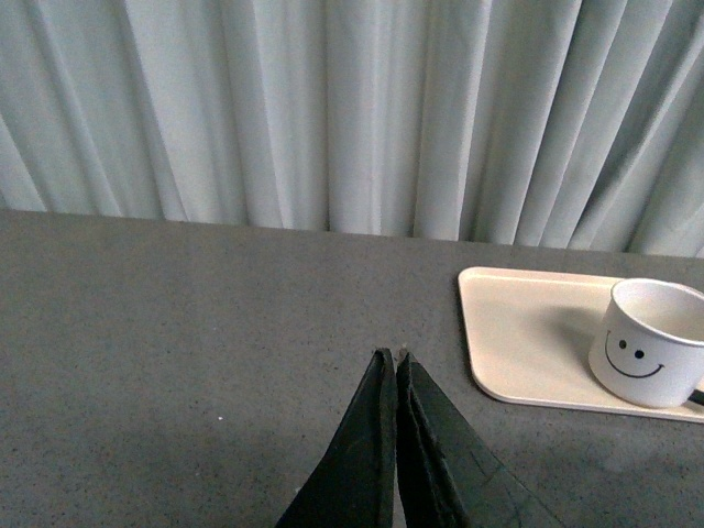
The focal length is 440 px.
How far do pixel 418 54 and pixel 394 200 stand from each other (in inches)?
8.26

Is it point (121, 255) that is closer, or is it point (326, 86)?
point (326, 86)

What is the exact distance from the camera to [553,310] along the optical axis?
0.528 meters

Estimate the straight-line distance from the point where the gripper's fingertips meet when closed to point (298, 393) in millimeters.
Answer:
325

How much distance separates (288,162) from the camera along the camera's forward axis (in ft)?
2.135

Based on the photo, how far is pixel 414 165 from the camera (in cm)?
65.4

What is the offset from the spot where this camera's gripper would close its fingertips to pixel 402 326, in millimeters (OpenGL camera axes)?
(48, -42, -398)

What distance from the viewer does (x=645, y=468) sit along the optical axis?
0.346m

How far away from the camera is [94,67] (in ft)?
1.935

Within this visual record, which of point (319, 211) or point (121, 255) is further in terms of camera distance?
point (319, 211)

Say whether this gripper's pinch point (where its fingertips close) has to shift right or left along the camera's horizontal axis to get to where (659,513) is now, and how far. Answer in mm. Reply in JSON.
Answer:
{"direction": "right", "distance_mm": 214}

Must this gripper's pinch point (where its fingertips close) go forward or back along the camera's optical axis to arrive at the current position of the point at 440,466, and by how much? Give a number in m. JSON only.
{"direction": "back", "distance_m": 0.036}

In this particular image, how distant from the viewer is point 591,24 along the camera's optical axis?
48.2 centimetres

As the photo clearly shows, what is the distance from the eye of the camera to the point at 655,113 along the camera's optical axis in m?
0.535

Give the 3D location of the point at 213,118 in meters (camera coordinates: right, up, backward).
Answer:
(-0.200, 0.221, -0.635)

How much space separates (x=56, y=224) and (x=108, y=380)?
1.414 feet

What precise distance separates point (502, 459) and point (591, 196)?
0.434 metres

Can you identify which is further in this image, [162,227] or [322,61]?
[162,227]

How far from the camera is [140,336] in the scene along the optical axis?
1.558 ft

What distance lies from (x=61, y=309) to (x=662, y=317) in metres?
0.647

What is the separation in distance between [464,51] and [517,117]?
11.3 centimetres

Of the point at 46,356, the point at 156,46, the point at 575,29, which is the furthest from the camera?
the point at 156,46

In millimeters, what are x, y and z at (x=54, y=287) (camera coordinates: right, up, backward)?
(-379, -22, -554)

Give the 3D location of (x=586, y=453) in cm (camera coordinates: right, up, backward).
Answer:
(19.3, -15.1, -35.7)

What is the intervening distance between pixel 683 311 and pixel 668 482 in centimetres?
15.5

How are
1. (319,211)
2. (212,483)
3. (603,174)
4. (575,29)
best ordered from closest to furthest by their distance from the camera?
(212,483), (575,29), (603,174), (319,211)

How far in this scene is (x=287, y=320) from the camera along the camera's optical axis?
503 millimetres
